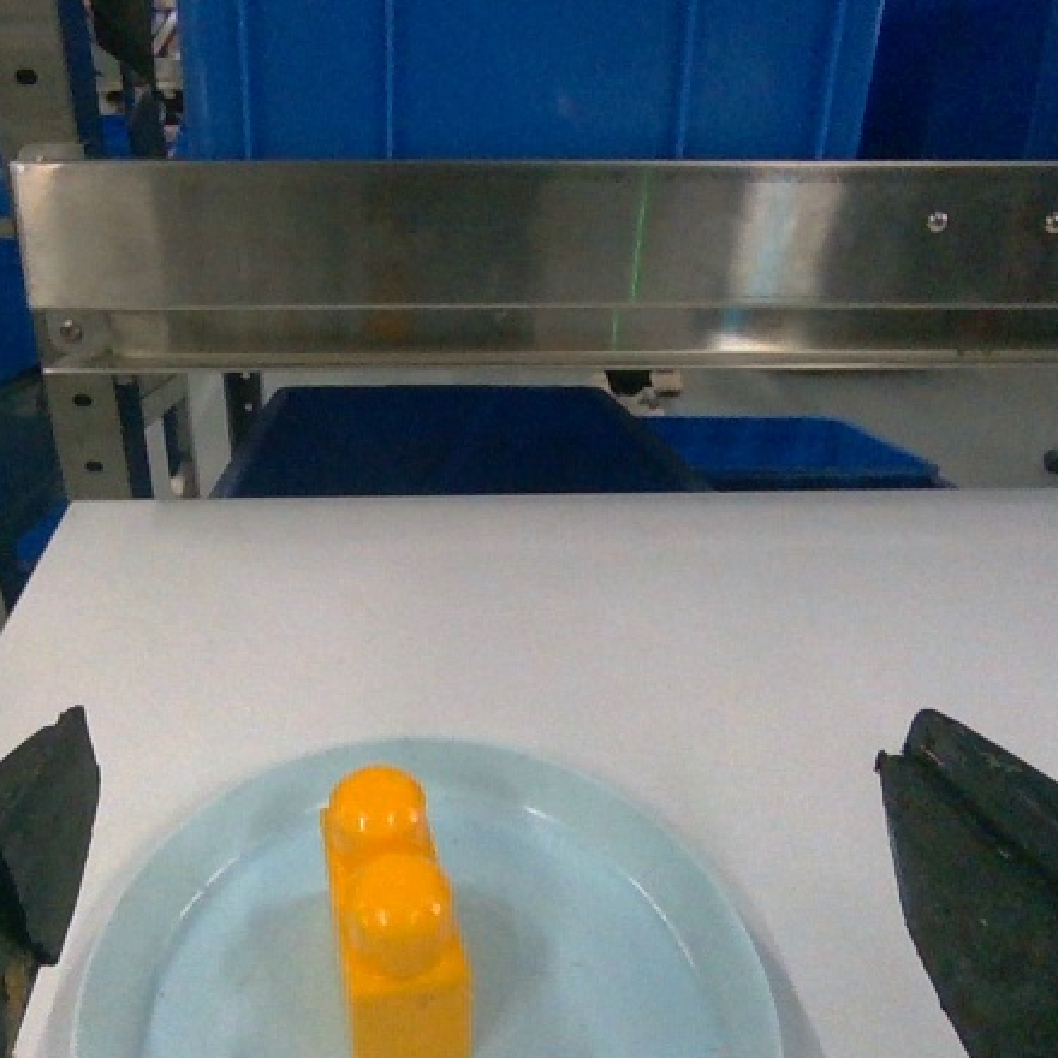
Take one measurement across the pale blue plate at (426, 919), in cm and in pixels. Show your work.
Physical size ≈ 17.9 cm
Edge pixels: (111, 919), (739, 919)
Apparent size = 739 - 111 = 628 px
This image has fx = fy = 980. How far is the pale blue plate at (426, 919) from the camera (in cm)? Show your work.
Distance from the camera = focal length × physical size / apparent size = 980 × 17.9 / 628 = 27.9 cm
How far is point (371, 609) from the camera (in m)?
0.444
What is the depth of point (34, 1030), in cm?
26.0
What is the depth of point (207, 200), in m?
0.452
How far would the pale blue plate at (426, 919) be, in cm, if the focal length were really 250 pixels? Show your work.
Distance from the camera = focal length × physical size / apparent size = 250 × 17.9 / 628 = 7.1 cm
